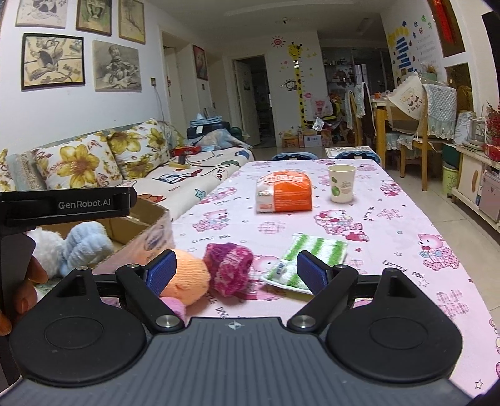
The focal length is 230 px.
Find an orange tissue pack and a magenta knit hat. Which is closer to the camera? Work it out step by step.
Orange tissue pack: at (283, 190), depth ~ 43.4 cm
Magenta knit hat: at (228, 261), depth ~ 23.4 cm
Depths: 23.4 < 43.4
Closer to the camera: magenta knit hat
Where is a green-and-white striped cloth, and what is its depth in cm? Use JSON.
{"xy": [332, 251], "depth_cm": 27.1}
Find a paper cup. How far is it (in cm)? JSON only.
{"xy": [341, 174], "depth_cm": 42.3}
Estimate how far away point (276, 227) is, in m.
0.400
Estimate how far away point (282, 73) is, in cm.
348.4
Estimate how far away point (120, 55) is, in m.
1.391
